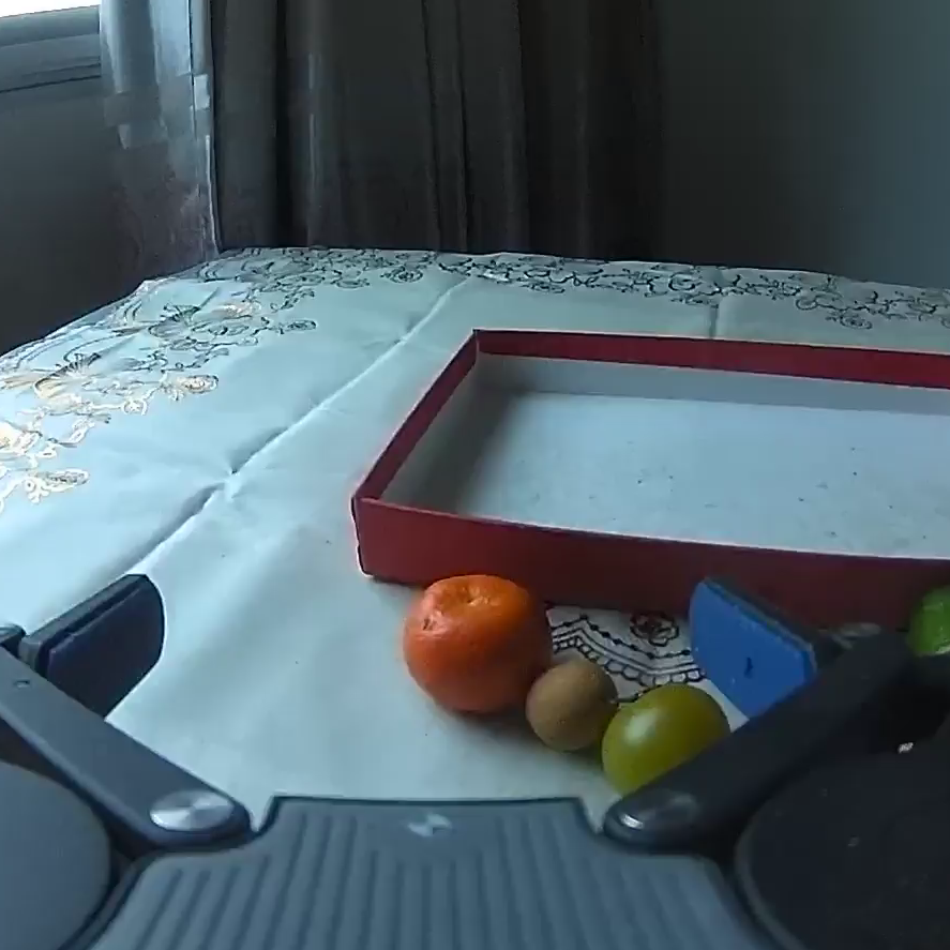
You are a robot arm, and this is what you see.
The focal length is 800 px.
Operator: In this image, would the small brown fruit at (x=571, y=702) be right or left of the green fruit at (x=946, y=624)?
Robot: Left.
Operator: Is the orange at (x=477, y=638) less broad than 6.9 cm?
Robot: Yes.
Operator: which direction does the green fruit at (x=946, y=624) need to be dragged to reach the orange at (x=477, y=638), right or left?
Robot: Left.
